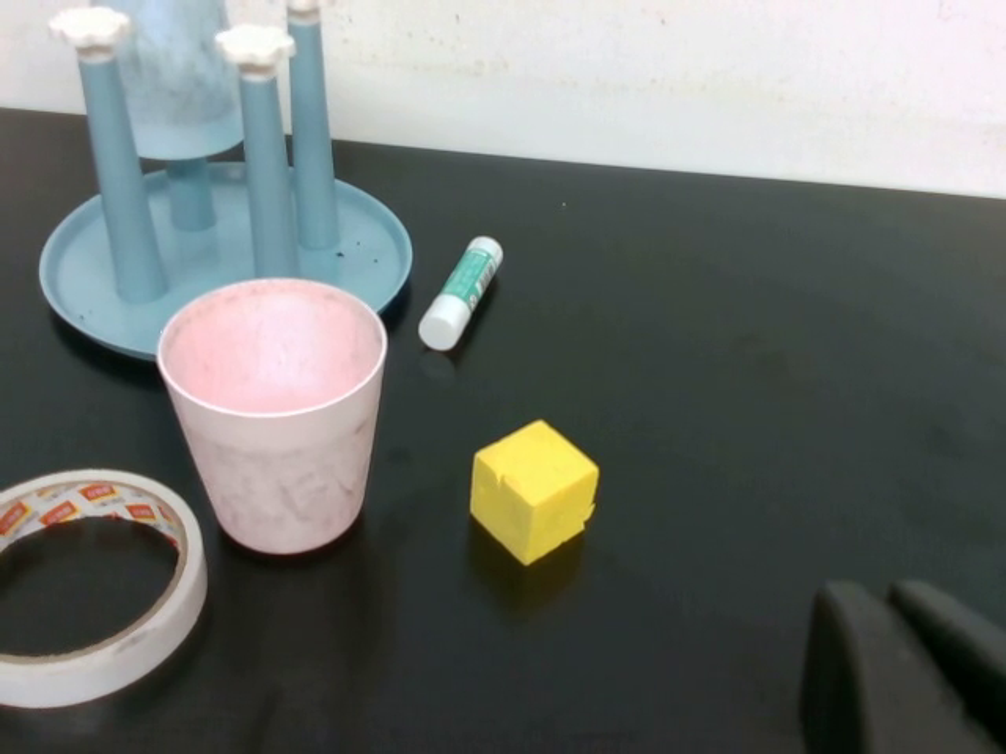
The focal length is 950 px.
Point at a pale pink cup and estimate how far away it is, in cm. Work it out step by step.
Location: (271, 362)
Opposite edges: (247, 282), (341, 533)
Size in pixels = √((341 − 247)² + (533 − 282)²) = 268 px
Physical size ≈ 10.0 cm
Depth = focal length × physical size ÷ size in pixels = 950 × 10.0 ÷ 268 = 35.4 cm
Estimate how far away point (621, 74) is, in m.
0.573
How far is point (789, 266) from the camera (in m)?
0.537
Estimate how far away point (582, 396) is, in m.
0.436
